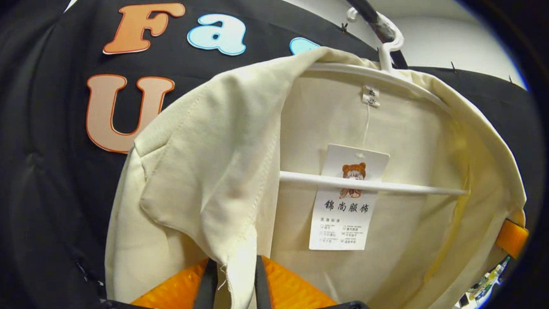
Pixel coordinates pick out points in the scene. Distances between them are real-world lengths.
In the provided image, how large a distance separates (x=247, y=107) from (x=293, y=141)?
1.95 inches

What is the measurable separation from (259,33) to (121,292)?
1039 mm

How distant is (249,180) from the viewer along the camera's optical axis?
108mm

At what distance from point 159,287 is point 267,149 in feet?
0.37

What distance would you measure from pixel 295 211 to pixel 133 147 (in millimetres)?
133

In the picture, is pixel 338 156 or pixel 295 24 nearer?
pixel 338 156

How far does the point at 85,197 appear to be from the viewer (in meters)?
0.56

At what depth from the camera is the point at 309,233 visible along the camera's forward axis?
15.3cm

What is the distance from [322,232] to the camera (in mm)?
151

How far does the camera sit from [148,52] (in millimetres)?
569

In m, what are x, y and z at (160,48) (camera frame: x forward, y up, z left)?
(0.592, 0.483, 0.409)

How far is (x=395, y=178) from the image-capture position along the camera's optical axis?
6.12 inches

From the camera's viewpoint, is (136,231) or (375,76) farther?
(375,76)

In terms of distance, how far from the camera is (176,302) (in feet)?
0.21

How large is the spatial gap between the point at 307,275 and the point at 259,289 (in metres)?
0.09

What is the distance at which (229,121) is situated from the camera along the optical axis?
11.3 cm

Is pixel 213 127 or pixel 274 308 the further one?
pixel 213 127

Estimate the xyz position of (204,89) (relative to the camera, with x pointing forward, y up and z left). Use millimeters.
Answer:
(127, 52, 46)

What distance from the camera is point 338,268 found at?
15.9 centimetres

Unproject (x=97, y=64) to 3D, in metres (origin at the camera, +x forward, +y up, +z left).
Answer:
(0.478, 0.424, 0.647)

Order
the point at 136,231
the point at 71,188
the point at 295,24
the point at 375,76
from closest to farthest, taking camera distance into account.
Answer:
the point at 136,231 < the point at 375,76 < the point at 71,188 < the point at 295,24

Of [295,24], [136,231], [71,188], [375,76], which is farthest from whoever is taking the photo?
[295,24]

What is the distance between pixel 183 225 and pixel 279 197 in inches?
2.87
